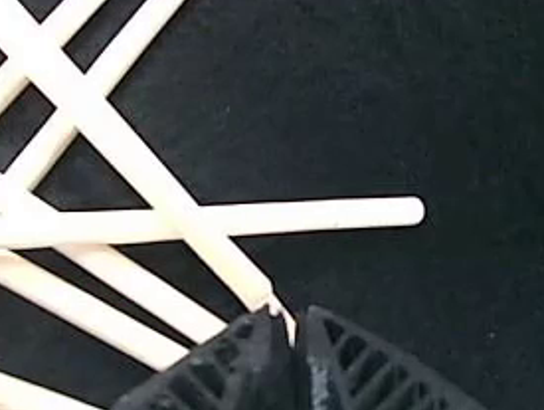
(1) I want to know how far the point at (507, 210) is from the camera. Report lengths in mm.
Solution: 191
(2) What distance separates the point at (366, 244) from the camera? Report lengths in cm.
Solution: 18.3
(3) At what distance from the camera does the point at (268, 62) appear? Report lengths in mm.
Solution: 193
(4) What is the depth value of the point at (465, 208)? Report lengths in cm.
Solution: 19.0
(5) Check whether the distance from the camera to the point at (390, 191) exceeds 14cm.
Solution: yes
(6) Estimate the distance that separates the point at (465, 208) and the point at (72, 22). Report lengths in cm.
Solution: 8.9
